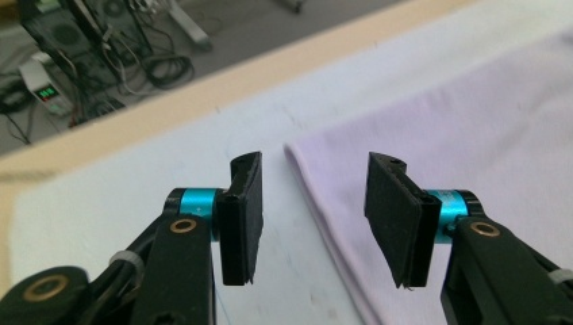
ok so the spot at <145, 119> and the spot at <269, 287>, which one is further away from the camera in this shot
Options: the spot at <269, 287> | the spot at <145, 119>
the spot at <145, 119>
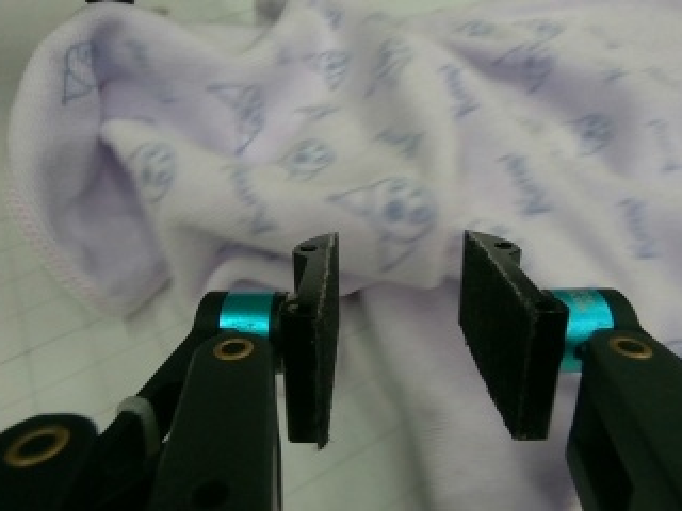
ok so the spot at <13, 88> and the spot at <135, 260>, which one is further away from the camera in this shot
Options: the spot at <135, 260> | the spot at <13, 88>
the spot at <13, 88>
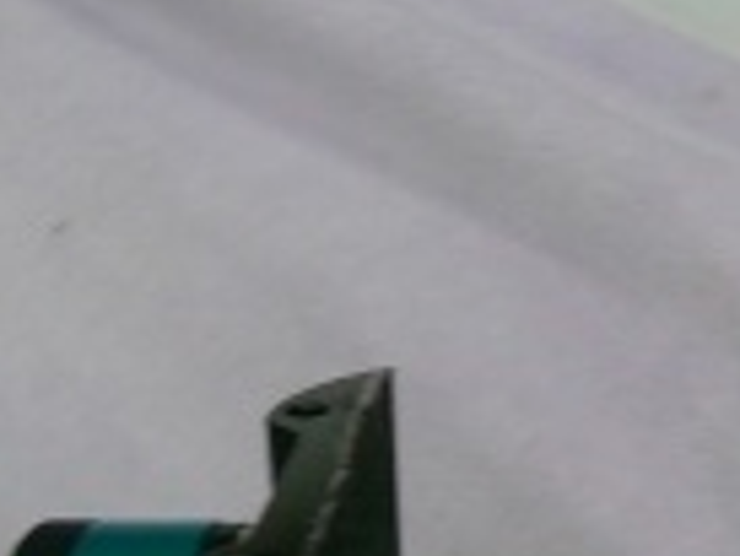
ok so the spot at <294, 510> and the spot at <45, 202>, which one is further away from the camera in this shot
Options: the spot at <45, 202> | the spot at <294, 510>
the spot at <45, 202>
